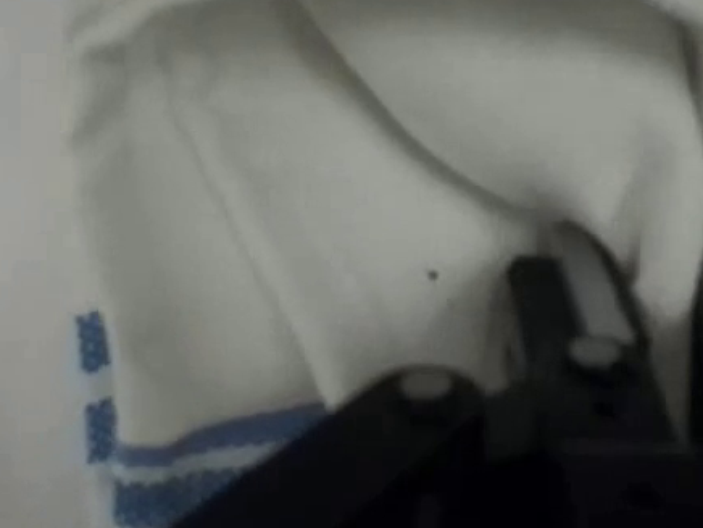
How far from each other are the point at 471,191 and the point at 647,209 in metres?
0.026

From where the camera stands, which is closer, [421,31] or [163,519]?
[421,31]

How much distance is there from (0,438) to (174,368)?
39 mm

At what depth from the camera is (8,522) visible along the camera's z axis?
202mm

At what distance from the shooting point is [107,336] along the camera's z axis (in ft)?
0.596

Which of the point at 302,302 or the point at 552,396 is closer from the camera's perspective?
the point at 552,396

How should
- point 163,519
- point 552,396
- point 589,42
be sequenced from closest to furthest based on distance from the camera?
point 552,396, point 589,42, point 163,519

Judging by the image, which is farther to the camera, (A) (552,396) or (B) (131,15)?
(B) (131,15)

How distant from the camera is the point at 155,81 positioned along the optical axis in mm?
167

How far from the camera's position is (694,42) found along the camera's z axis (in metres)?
0.157

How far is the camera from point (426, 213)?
0.170 metres

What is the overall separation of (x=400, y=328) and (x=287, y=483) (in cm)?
6.8

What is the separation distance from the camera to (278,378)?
179mm

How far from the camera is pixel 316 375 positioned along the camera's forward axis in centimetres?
17.4

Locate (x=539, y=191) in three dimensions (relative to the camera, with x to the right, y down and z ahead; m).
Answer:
(0.026, -0.010, 0.162)

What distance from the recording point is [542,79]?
6.30 inches

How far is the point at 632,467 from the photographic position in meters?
0.102

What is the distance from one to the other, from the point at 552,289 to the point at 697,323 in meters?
0.019

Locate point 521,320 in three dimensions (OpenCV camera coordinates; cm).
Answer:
(2.1, 0.7, 14.8)

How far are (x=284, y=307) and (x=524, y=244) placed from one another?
3.6 cm

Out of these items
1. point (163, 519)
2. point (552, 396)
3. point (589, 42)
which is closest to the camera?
point (552, 396)

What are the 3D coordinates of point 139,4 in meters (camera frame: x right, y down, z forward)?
(-0.029, -0.036, 0.161)

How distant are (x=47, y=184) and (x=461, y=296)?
0.226 feet
